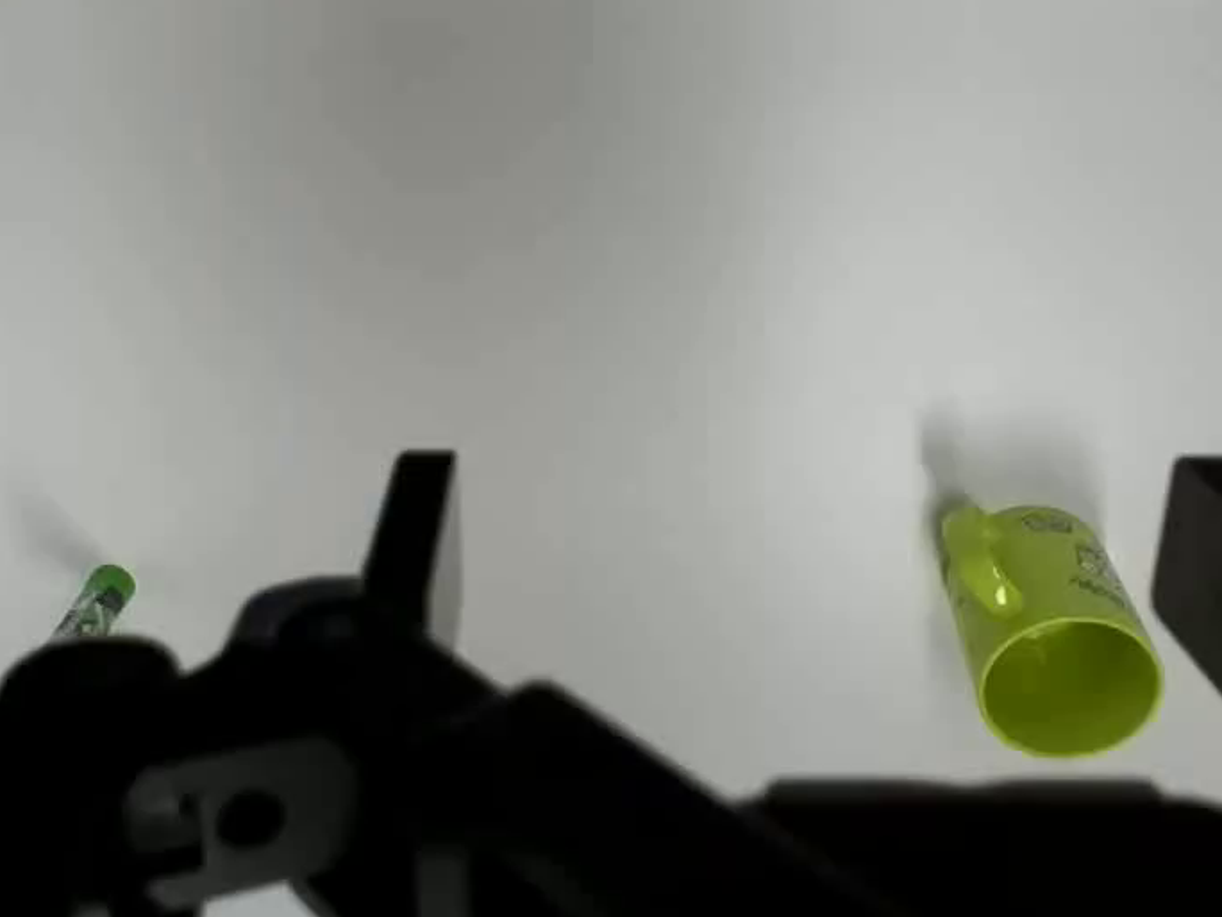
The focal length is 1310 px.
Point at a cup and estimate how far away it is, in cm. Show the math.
Location: (1044, 615)
Opposite edges: (1021, 506), (1087, 752)
Apparent size = sqrt((1087 - 1021)^2 + (752 - 506)^2) = 255 px
True size ≈ 12.2 cm
Depth = focal length * true size / apparent size = 1310 * 12.2 / 255 = 62.7 cm
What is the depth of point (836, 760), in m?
0.771
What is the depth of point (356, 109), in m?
0.619
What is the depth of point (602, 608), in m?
0.736
